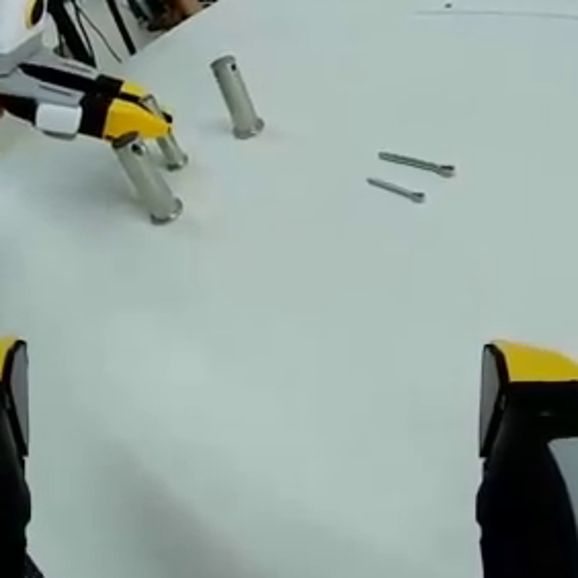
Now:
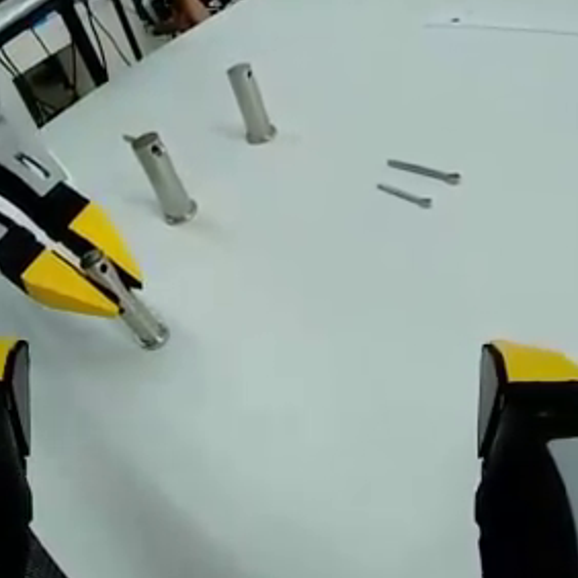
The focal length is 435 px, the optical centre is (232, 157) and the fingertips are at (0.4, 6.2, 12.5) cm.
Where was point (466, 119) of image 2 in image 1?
[460, 108]
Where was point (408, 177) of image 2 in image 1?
[401, 170]
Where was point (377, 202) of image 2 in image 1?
[368, 197]
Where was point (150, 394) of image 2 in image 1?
[143, 395]
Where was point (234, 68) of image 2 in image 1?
[218, 61]
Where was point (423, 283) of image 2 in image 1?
[416, 281]
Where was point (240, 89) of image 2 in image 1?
[226, 82]
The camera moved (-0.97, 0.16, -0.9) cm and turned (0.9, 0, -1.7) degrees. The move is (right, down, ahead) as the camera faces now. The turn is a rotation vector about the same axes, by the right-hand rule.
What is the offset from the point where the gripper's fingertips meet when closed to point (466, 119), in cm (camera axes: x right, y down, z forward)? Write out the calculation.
Match in image 1: (460, 108)
Lens distortion: too large to triangulate
Depth by eye ≈ 29.2 cm
Right of the camera ≈ 17.5 cm
Down from the camera ≈ -2.8 cm
Offset = (right, down, depth) - fingertips = (17.5, -2.8, 29.2) - (0.4, 6.2, 12.5) = (17.1, -9.0, 16.7) cm
Would the fingertips close on that exact spot? no
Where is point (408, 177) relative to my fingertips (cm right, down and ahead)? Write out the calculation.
Match in image 1: (401, 170)
Lens distortion: small
Without the rotation = (401, 170) rotated by (-0.9, 0, 1.7) degrees = (401, 182)
Parallax in x = 401 - 408 = -7 px, too small to triangulate
Depth by eye ≈ 26.5 cm
Right of the camera ≈ 11.4 cm
Down from the camera ≈ 1.3 cm
Offset = (right, down, depth) - fingertips = (11.4, 1.3, 26.5) - (0.4, 6.2, 12.5) = (11.0, -4.9, 14.0) cm
Would the fingertips close on that exact spot? no
